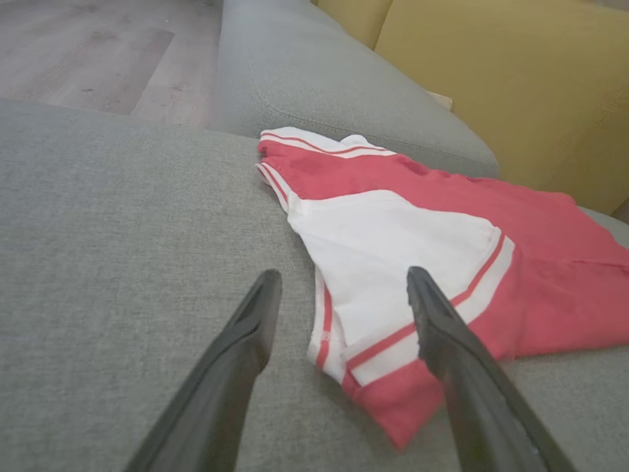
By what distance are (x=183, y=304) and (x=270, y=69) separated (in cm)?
55.9

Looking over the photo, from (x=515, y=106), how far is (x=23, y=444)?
2.929 ft

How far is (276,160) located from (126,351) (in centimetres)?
16.1

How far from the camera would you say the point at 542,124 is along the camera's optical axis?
25.00 inches

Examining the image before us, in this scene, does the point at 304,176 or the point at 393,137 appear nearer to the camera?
the point at 304,176

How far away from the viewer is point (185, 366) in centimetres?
11.9

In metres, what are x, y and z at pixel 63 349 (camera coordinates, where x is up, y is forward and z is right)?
(-0.039, 0.113, -0.087)

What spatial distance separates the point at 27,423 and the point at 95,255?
7.1 centimetres

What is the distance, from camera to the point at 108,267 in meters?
0.143

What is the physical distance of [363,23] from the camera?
151.7cm

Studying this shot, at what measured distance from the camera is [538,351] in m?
0.164

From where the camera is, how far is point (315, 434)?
11.1 cm

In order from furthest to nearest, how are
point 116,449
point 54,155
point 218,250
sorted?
point 54,155
point 218,250
point 116,449

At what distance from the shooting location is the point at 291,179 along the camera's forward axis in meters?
0.228

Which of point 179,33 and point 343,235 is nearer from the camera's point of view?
point 343,235

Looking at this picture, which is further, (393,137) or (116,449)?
(393,137)

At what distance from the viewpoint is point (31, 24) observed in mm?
1404

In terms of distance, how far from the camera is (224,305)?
5.61 inches

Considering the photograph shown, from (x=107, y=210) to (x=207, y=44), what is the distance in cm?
216.4

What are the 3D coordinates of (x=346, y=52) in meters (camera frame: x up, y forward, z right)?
(0.476, 0.836, 0.084)

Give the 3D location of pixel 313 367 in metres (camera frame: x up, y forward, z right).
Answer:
(-0.054, 0.130, 0.000)

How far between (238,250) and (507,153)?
74.9 centimetres

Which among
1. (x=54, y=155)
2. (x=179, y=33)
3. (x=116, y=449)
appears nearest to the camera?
(x=116, y=449)
